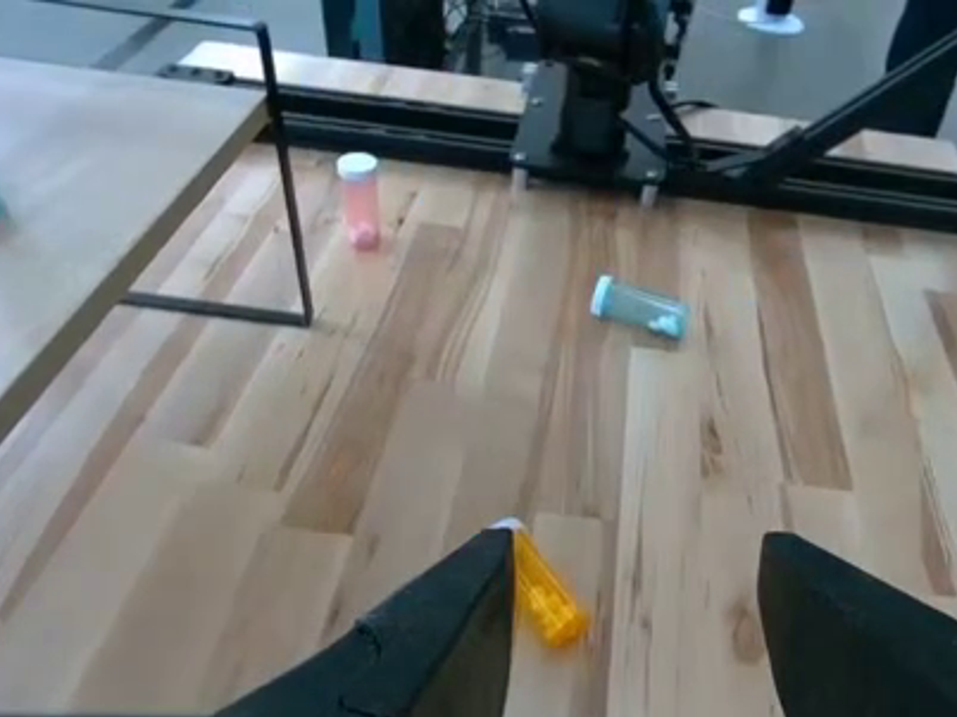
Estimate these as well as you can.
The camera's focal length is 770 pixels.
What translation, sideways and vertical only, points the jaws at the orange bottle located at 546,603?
2.7 cm left; 13.6 cm down
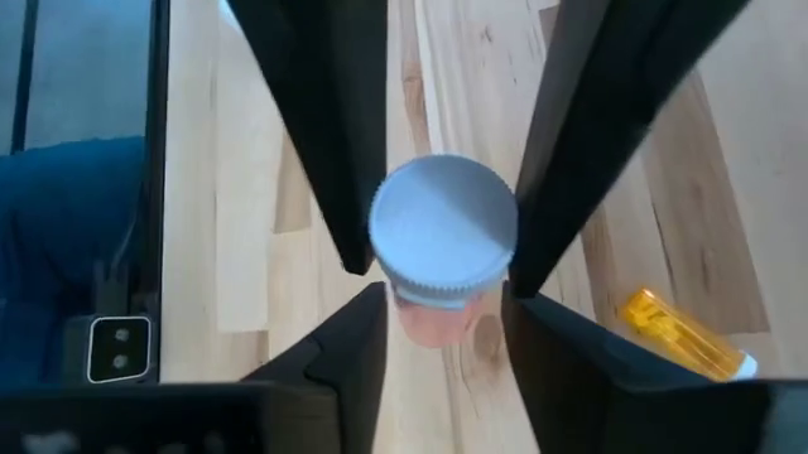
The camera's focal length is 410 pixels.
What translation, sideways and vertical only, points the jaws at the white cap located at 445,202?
0.4 cm left; 3.3 cm up
